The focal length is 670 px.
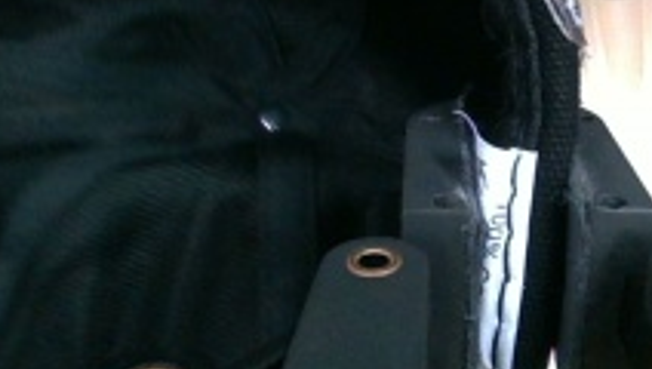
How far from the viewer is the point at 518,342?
0.271ft

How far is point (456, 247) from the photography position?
77 millimetres

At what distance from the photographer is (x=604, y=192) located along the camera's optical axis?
0.075 metres

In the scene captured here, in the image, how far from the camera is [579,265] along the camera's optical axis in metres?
0.076

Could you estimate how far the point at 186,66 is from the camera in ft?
0.570

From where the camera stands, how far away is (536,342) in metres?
0.084

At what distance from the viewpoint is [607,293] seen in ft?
0.248

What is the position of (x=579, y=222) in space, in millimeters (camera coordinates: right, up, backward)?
(30, -5, -75)

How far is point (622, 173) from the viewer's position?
7.9 centimetres

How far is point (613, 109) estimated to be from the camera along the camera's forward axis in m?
0.189

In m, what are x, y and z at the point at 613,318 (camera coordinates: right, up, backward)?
(0.034, -0.016, -0.077)

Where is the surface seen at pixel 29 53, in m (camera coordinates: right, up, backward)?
(-0.071, 0.032, -0.172)
